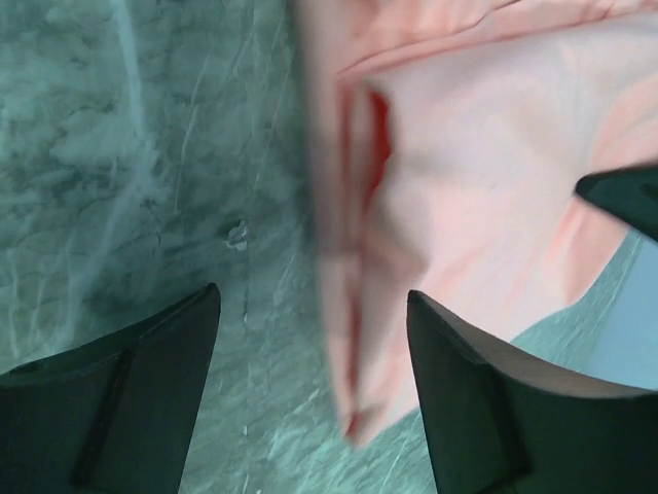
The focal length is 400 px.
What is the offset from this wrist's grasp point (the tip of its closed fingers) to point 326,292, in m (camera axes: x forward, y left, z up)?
(0.044, -0.005, -0.003)

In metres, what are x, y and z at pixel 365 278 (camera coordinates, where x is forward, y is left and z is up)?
(0.196, -0.018, -0.014)

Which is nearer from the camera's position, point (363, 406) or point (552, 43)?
point (552, 43)

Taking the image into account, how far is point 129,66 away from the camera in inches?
4.28

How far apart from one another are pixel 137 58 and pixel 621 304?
71.6 centimetres

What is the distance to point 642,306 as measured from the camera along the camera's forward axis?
58.5cm

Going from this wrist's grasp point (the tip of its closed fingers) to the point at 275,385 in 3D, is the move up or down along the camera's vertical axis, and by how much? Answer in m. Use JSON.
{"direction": "down", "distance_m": 0.049}

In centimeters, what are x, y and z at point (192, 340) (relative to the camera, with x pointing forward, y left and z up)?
(12.1, 4.1, -2.7)

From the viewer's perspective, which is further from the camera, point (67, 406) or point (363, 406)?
point (363, 406)

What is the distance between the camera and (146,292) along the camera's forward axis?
0.138 meters

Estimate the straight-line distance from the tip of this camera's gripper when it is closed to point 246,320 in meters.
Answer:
0.037

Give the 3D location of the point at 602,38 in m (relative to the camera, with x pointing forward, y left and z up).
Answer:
(0.207, -0.144, 0.110)

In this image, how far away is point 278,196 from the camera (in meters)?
0.155

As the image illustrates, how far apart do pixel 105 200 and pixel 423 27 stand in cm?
12.9

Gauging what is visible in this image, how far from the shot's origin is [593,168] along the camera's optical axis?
10.44 inches

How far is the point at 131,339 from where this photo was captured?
0.093 meters

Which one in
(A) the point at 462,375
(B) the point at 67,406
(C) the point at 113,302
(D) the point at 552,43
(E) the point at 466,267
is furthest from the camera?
(E) the point at 466,267

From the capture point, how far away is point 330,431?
0.247 m

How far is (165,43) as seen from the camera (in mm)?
112

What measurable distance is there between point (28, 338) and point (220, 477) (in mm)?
124

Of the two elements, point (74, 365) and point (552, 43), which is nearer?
point (74, 365)

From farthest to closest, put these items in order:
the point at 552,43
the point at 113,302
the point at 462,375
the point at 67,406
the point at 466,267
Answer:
the point at 466,267, the point at 552,43, the point at 113,302, the point at 462,375, the point at 67,406

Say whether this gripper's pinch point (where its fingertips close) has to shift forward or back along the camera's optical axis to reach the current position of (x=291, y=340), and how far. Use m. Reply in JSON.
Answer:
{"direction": "forward", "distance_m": 0.043}

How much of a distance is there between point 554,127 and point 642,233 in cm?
10.0

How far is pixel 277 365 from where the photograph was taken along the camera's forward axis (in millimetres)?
193

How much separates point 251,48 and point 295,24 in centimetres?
1.8

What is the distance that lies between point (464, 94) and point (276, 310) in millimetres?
123
